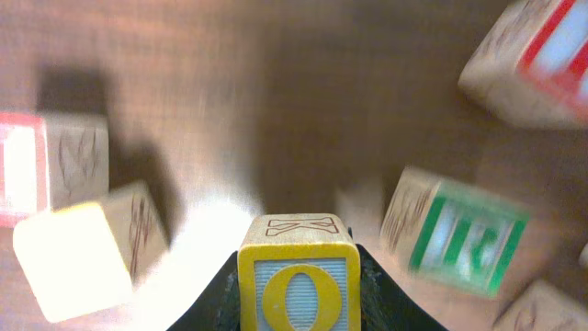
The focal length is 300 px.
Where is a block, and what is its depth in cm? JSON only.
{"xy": [299, 254], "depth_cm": 7.4}
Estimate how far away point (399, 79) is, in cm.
11.1
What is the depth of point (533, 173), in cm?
11.6
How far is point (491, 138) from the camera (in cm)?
11.4
